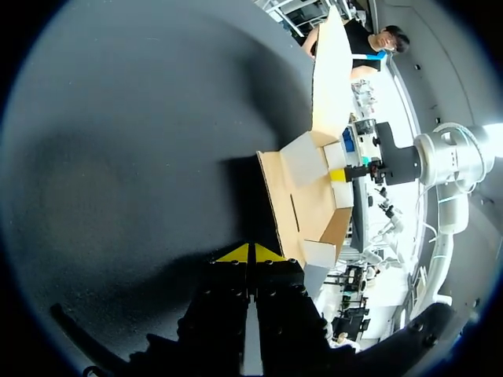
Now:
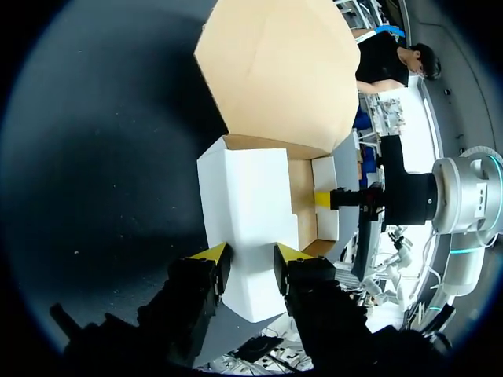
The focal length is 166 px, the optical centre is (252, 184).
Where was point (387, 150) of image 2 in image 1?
[381, 134]
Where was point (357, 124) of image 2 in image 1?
hidden
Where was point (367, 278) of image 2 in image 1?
[366, 250]
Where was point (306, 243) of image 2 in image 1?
[331, 212]
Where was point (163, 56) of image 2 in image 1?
[232, 64]
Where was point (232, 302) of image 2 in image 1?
[316, 257]
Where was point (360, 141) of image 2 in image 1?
hidden
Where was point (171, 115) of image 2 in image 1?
[256, 118]
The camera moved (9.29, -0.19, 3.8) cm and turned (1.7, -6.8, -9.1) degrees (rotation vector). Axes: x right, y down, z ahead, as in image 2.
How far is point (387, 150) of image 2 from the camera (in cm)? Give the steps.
Match in image 1: (381, 134)
Lens distortion: too large to triangulate
Depth ≈ 15.4 cm
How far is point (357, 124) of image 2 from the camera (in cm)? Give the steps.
Match in image 1: hidden, so can't triangulate
Depth ≈ 337.3 cm
